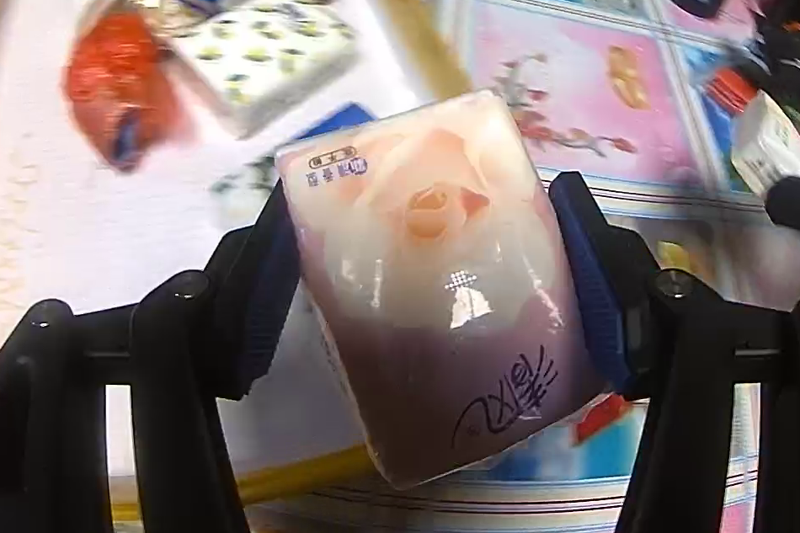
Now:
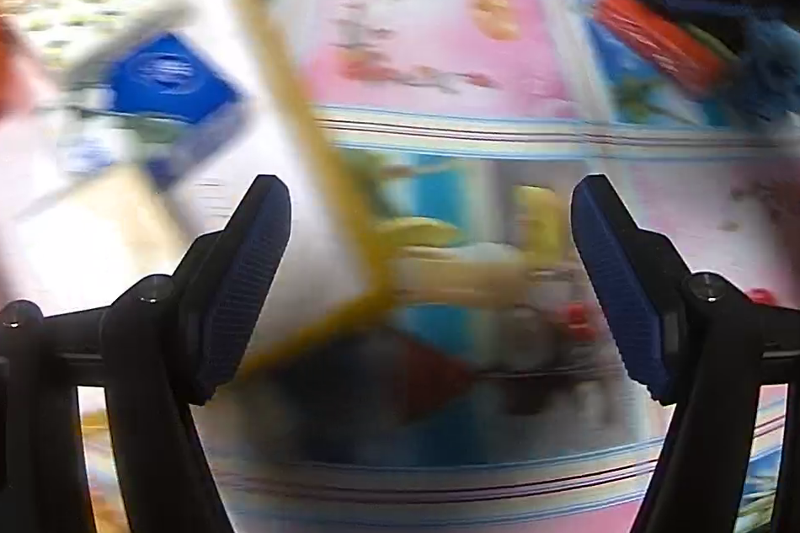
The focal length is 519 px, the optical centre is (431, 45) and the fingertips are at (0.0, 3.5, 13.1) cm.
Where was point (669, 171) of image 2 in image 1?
[770, 236]
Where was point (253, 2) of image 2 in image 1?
[428, 55]
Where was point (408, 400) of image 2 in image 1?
[577, 424]
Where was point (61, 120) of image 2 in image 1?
[232, 156]
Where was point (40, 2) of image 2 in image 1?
[206, 28]
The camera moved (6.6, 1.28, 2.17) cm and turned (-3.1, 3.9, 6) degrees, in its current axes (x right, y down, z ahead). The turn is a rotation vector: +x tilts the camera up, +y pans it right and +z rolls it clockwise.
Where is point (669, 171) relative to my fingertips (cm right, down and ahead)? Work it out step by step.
In image 1: (770, 236)
Lens distortion: too large to triangulate
Depth ≈ 22.3 cm
Right of the camera ≈ 11.3 cm
Down from the camera ≈ 6.0 cm
From the fingertips = (right, down, depth) - fingertips = (11.3, 6.0, 22.3) - (0.0, 3.5, 13.1) = (11.3, 2.5, 9.2) cm
Is that point where the fingertips would close? no
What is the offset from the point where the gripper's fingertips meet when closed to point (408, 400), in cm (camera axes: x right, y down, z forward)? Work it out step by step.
In image 1: (577, 424)
Lens distortion: too large to triangulate
Depth ≈ 13.9 cm
Right of the camera ≈ -0.8 cm
Down from the camera ≈ 11.5 cm
From the fingertips = (right, down, depth) - fingertips = (-0.8, 11.5, 13.9) - (0.0, 3.5, 13.1) = (-0.8, 8.0, 0.8) cm
Is that point where the fingertips would close? no
